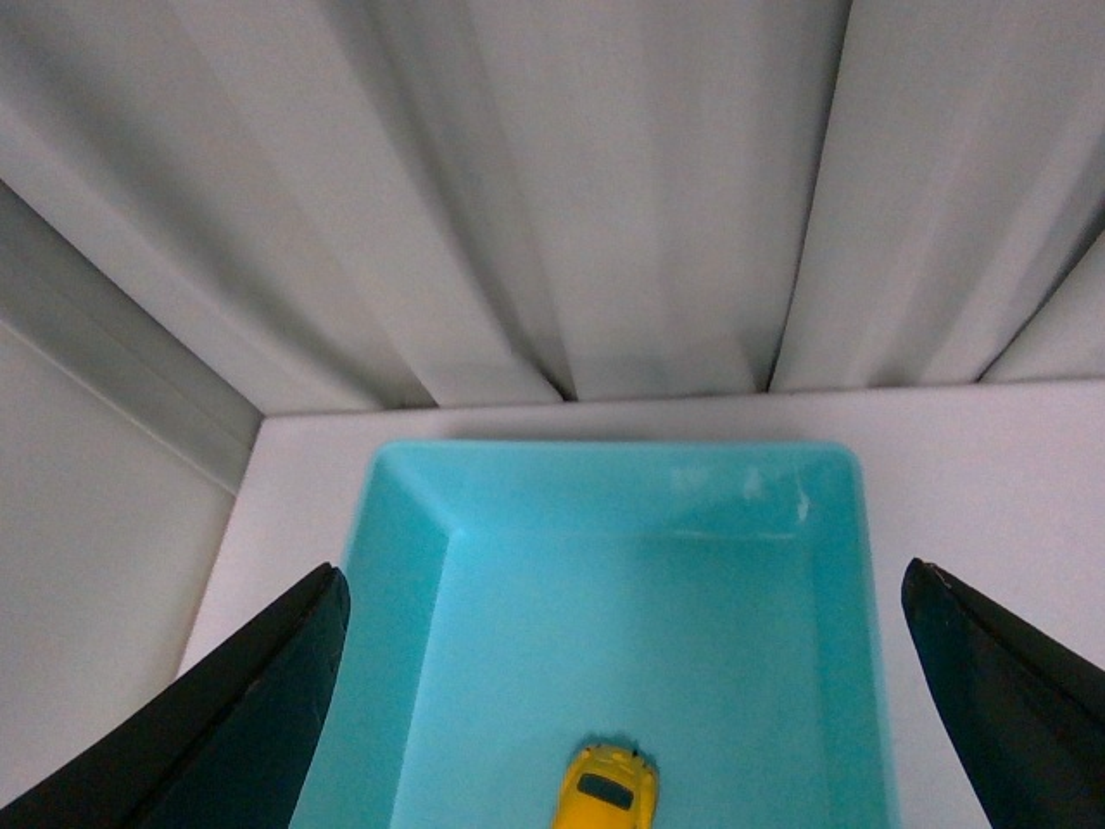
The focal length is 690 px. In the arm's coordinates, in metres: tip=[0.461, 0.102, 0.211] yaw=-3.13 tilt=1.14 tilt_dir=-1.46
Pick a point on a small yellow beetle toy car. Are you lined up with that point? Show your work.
Small yellow beetle toy car: pixel (608, 790)
Spot straight below the gripper: (677, 799)
Gap right in the picture ≈ -0.031 m
Gap up in the picture ≈ 0.001 m
Picture right, in the arm's axes = (cos(yaw), sin(yaw)) = (cos(-3.13), sin(-3.13)) = (-1.000, -0.012)
Picture up, in the arm's axes = (-sin(yaw), cos(yaw)) = (0.012, -1.000)
Move = gap right × picture right + gap up × picture up = -0.031 × (-1.000, -0.012) + 0.001 × (0.012, -1.000) = (0.031, -0.001) m
Target = tip + move = (0.461, 0.102) + (0.031, -0.001) = (0.492, 0.101) m
Distance to move = √(0.031² + (-0.001)²) = 0.031 m
Lined up (within 0.02 m)? 0.031 ≥ 0.02, so no
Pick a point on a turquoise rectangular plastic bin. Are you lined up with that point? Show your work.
Turquoise rectangular plastic bin: pixel (658, 596)
Spot straight below the gripper: (677, 799)
Gap right in the picture ≈ -0.002 m
Gap up in the picture ≈ 0.104 m
Picture right, in the arm's axes = (cos(yaw), sin(yaw)) = (cos(-3.13), sin(-3.13)) = (-1.000, -0.012)
Picture up, in the arm's axes = (-sin(yaw), cos(yaw)) = (0.012, -1.000)
Move = gap right × picture right + gap up × picture up = -0.002 × (-1.000, -0.012) + 0.104 × (0.012, -1.000) = (0.003, -0.104) m
Target = tip + move = (0.461, 0.102) + (0.003, -0.104) = (0.464, -0.002) m
Distance to move = √(0.003² + (-0.104)²) = 0.104 m
Lined up (within 0.02 m)? 0.104 ≥ 0.02, so no
